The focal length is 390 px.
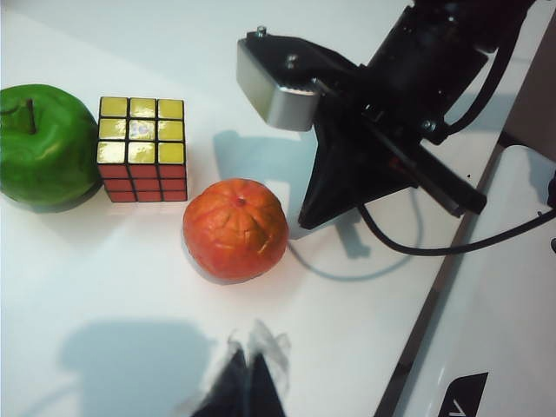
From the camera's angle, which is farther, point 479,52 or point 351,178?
point 351,178

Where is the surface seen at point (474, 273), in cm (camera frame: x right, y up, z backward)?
(16.7, -5.6, -35.1)

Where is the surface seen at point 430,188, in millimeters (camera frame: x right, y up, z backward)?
(75, 11, -205)

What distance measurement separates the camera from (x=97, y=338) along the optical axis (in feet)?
0.879

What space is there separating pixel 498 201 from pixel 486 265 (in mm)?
72

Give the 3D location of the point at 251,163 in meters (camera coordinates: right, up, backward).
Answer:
(-0.030, 0.041, -0.350)

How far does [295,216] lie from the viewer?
33.7 cm

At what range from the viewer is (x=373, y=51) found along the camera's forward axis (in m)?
0.445

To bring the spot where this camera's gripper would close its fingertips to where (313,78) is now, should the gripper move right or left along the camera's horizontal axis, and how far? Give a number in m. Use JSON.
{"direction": "right", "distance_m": 0.022}

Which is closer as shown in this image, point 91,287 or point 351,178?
point 351,178

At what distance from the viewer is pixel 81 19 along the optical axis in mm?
378

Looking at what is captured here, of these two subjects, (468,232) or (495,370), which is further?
(468,232)

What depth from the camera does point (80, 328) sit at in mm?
268

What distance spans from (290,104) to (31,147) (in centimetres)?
17.1

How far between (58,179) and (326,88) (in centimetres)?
18.5

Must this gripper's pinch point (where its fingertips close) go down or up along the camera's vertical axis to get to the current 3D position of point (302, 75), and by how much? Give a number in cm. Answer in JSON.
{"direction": "up", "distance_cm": 9.9}

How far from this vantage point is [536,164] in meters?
0.422

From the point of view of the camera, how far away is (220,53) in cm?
39.6

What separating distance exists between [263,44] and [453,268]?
0.262 metres

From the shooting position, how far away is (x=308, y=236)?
1.091ft

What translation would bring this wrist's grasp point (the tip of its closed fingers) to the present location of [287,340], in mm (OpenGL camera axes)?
(11, -60, -198)

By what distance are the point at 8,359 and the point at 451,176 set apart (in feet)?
0.951

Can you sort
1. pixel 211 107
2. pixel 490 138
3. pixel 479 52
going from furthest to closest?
pixel 490 138, pixel 211 107, pixel 479 52

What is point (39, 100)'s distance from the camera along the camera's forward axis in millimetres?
254

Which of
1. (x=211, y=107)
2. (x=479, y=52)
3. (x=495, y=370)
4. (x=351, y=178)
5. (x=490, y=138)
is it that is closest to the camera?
(x=479, y=52)

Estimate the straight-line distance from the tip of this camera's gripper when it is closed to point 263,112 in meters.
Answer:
0.130

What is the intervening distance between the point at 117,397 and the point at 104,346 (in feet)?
0.112
